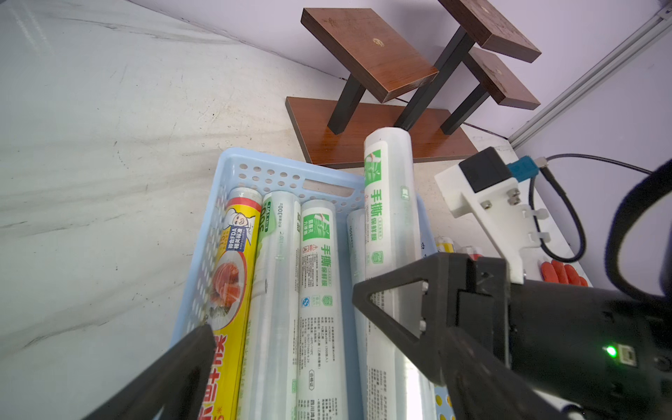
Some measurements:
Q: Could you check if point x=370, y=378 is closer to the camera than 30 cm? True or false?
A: True.
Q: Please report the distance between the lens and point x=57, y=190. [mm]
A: Roughly 245 mm from the viewpoint.
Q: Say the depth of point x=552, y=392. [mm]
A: Somewhere near 120 mm.
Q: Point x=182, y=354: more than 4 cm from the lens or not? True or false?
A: True.
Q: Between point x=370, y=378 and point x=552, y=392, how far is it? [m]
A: My estimate is 0.105 m.
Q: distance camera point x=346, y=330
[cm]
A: That's 24.6 cm.
